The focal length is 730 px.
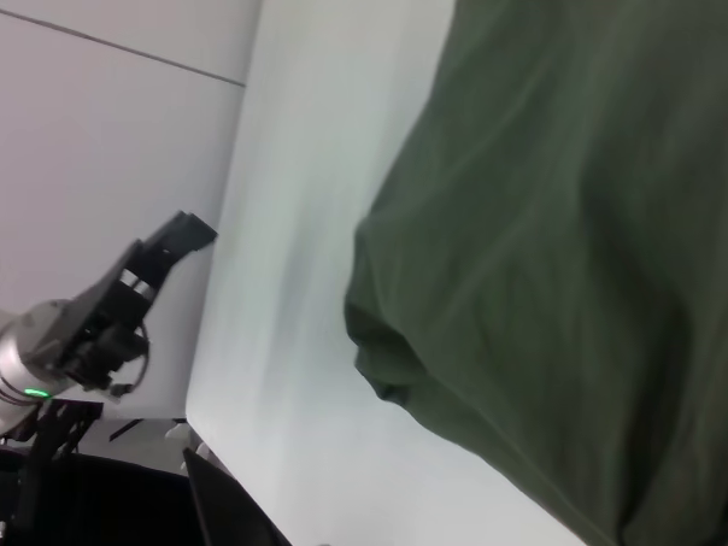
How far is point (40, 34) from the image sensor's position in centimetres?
81.7

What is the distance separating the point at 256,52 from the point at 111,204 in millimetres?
244

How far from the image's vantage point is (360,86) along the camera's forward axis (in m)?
0.54

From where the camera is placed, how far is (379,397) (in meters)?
0.42

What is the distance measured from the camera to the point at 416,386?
38.7 centimetres

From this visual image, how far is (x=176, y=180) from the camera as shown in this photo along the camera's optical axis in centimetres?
89.4

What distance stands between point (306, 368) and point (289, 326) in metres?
0.06

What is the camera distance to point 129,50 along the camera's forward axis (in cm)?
85.7

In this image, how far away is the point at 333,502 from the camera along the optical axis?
0.46 metres

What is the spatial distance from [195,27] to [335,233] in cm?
47.6

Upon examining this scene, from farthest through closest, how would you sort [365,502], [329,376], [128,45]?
[128,45] > [329,376] > [365,502]

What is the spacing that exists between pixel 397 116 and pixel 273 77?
0.33m

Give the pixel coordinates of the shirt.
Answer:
[564,257]

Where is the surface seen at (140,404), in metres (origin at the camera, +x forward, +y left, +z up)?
(0.907, 0.275, -0.162)

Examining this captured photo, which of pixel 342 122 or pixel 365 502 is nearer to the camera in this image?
pixel 365 502

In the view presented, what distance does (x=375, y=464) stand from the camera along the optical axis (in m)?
0.42

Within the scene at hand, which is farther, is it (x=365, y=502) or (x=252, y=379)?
(x=252, y=379)

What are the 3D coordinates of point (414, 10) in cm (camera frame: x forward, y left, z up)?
(47.8, -3.2, 17.0)
